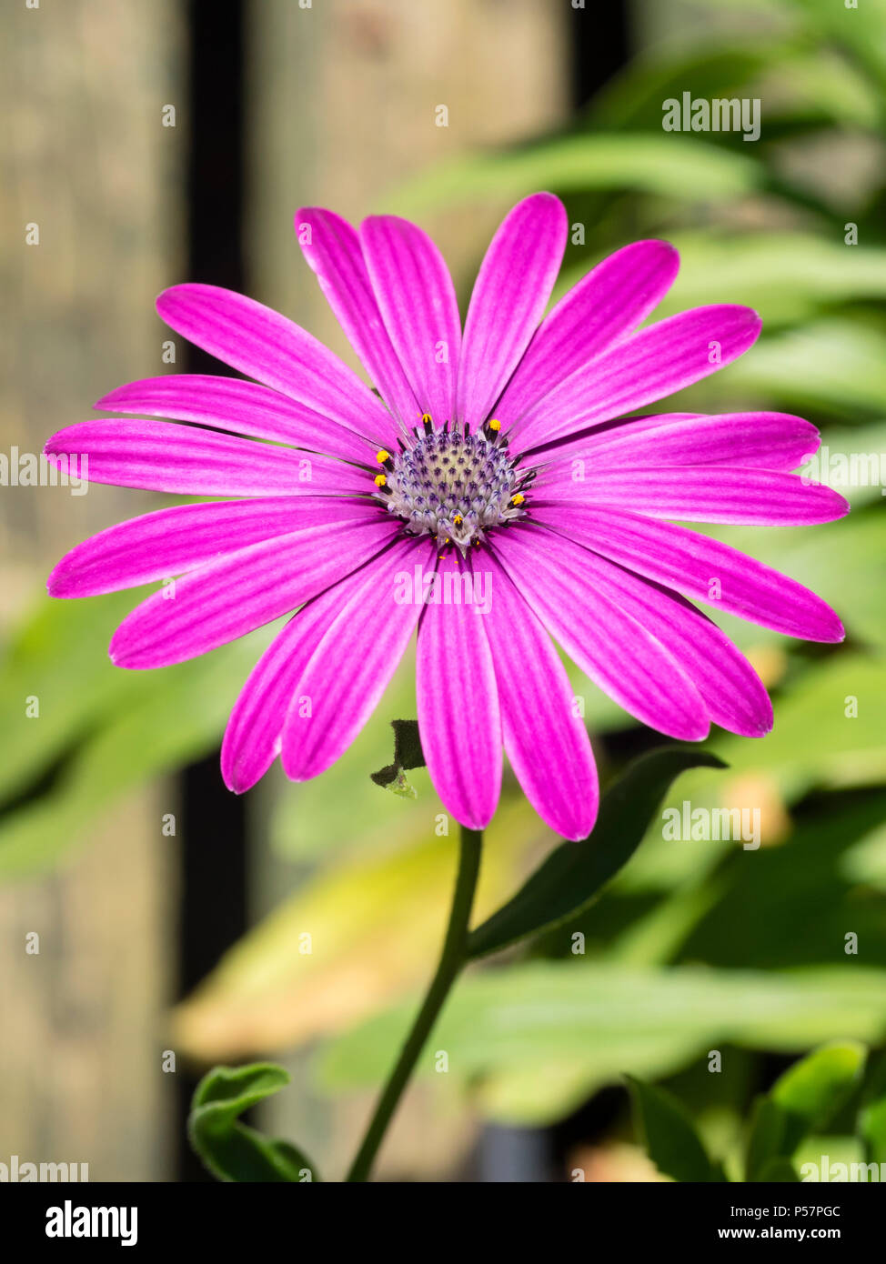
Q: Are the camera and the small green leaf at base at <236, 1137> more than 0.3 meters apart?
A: nope
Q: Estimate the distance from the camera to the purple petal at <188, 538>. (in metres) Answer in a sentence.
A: That's 0.136 meters.
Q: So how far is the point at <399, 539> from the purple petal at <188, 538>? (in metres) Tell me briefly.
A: Just about 0.021 meters.
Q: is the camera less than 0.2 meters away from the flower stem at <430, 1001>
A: yep
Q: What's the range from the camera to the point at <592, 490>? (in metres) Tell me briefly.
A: About 0.147 meters.
